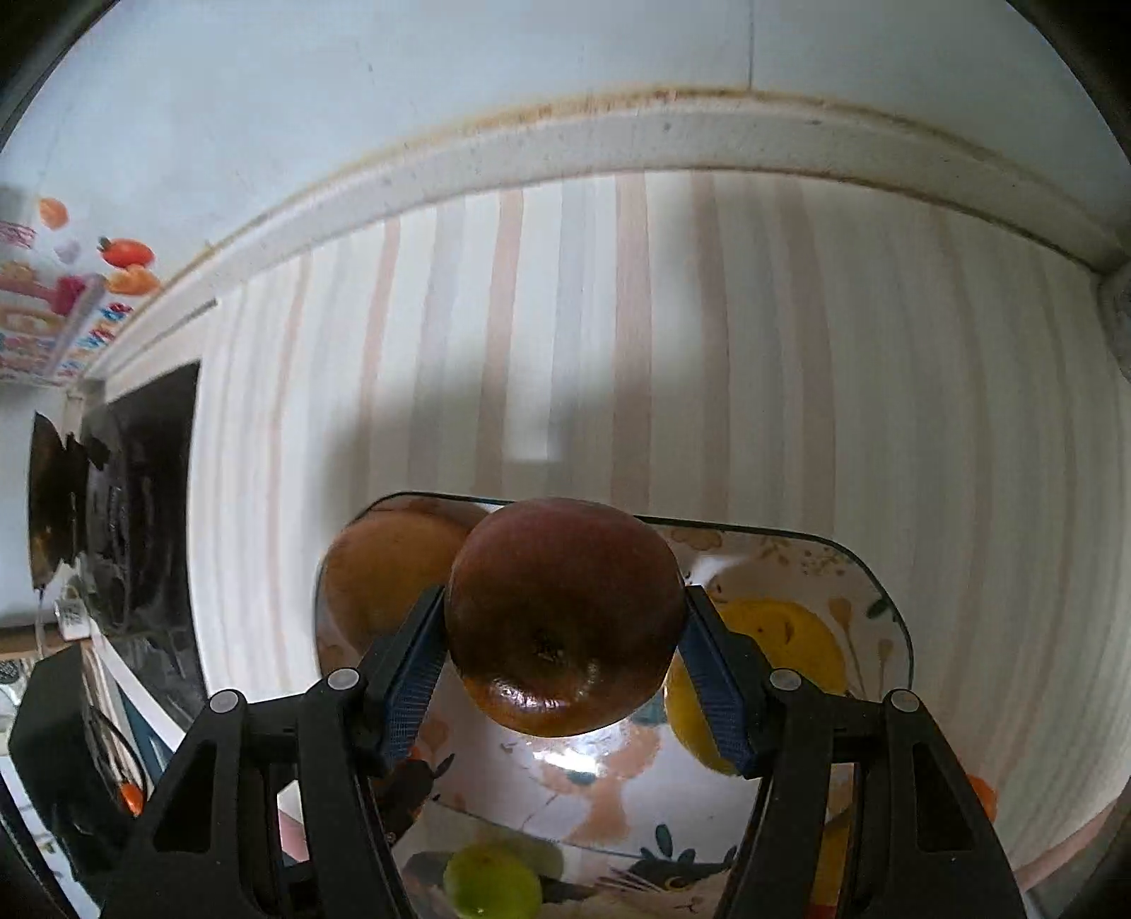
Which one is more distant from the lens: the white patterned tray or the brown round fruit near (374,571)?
The white patterned tray.
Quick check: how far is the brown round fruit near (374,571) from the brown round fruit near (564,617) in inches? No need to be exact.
3 inches.
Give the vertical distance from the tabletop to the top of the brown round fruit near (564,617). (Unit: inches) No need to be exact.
4 inches.
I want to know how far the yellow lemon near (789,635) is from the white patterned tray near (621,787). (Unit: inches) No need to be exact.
5 inches.
